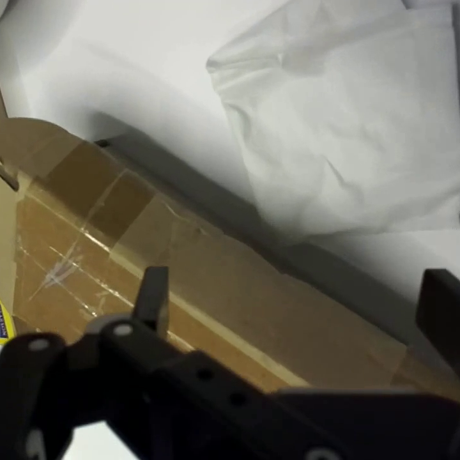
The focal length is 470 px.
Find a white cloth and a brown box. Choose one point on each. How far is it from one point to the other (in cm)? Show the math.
White cloth: pixel (335, 84), depth ≈ 22.6 cm
Brown box: pixel (82, 224), depth ≈ 22.1 cm
Gap across the image ≈ 13.9 cm
Depth gap = 22.6 − 22.1 = 0.5 cm
Distance = √(gap across the image² + depth gap²) = √(13.9² + 0.5²) = 13.9 cm
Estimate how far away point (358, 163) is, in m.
0.235
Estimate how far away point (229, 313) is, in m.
0.211
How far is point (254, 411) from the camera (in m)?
0.081
